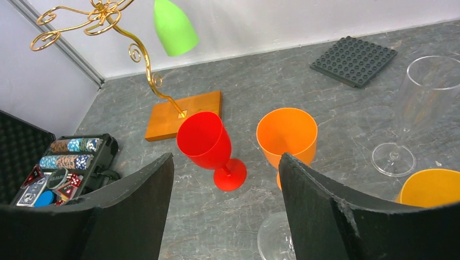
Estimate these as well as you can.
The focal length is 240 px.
Q: Would moving the gripper 0.01 meters in its pointing direction leave it still before the yellow cup at pixel (430,189)? (Y/N)
A: Y
Q: Sideways move to line up with the yellow cup at pixel (430,189), please. Use m. Digits only. Use signs: + is right.
A: 0.226
